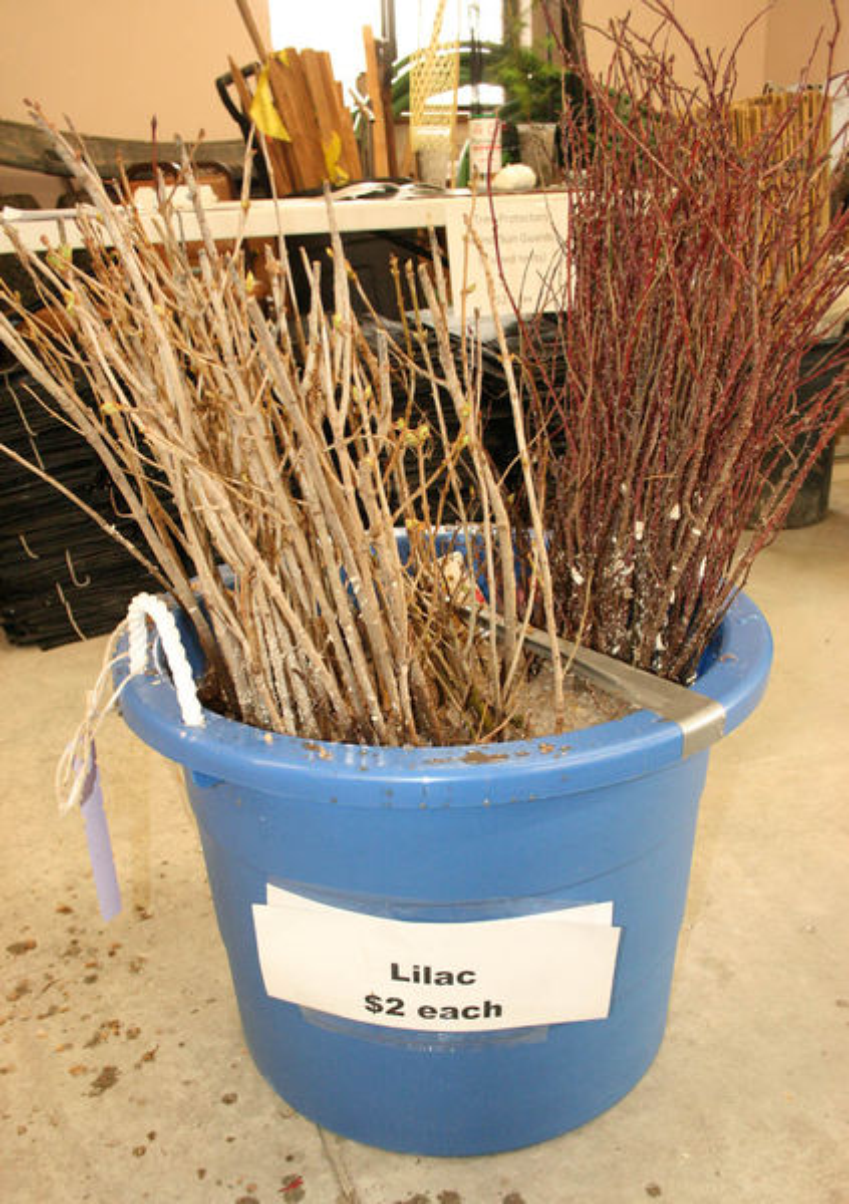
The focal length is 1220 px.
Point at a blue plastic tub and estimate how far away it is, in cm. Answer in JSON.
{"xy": [450, 879], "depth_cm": 92.7}
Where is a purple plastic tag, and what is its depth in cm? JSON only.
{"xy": [99, 843], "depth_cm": 106.4}
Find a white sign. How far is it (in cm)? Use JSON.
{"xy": [438, 966], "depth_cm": 95.8}
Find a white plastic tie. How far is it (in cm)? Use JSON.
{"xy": [169, 647], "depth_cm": 95.3}
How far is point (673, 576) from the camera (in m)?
1.06
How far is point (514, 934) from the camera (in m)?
0.95
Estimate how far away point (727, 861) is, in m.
1.46
